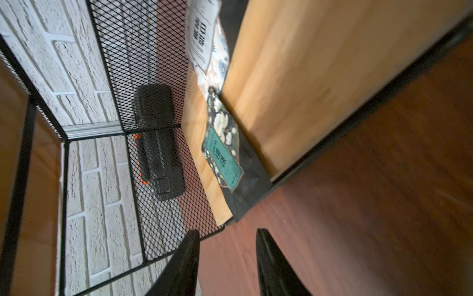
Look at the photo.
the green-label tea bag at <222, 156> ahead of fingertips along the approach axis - 63 mm
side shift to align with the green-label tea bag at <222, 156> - 7 mm to the left
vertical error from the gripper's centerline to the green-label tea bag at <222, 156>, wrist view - 16 mm up
